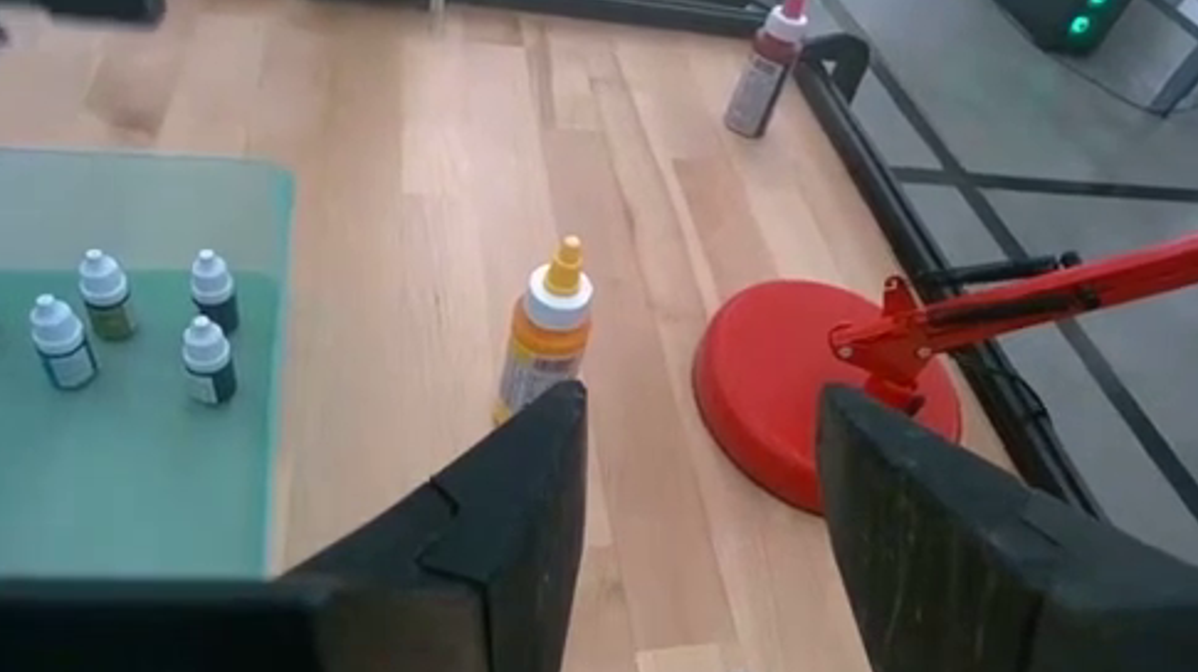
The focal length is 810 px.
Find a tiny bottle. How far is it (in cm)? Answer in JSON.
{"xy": [547, 344], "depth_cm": 34.1}
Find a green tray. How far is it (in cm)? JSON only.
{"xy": [11, 480], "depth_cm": 32.2}
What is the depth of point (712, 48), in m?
0.728
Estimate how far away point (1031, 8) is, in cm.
360.8
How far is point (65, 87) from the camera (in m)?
0.493
